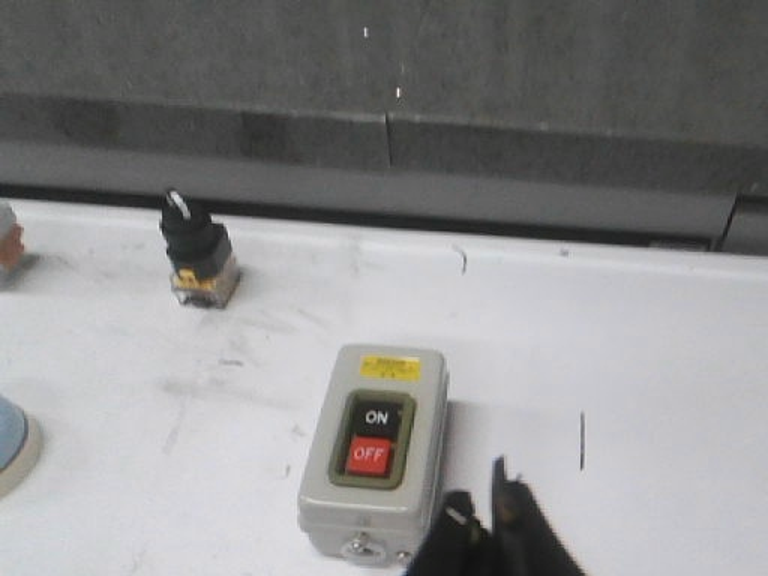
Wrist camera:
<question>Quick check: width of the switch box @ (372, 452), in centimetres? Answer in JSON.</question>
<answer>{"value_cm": 5.9}</answer>
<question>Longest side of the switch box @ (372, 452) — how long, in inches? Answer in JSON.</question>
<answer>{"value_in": 4.1}</answer>
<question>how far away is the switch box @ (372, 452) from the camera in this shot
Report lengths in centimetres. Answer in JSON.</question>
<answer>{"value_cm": 33.2}</answer>
